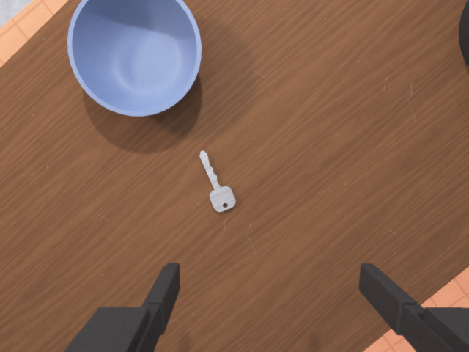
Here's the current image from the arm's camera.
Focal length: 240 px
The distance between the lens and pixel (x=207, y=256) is 20 centimeters.
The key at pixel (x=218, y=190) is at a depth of 19 centimeters.
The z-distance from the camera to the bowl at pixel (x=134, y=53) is 18 centimeters.
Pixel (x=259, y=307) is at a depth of 21 centimeters.
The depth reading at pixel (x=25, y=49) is 18 centimeters.
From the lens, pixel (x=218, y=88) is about 19 centimeters away.
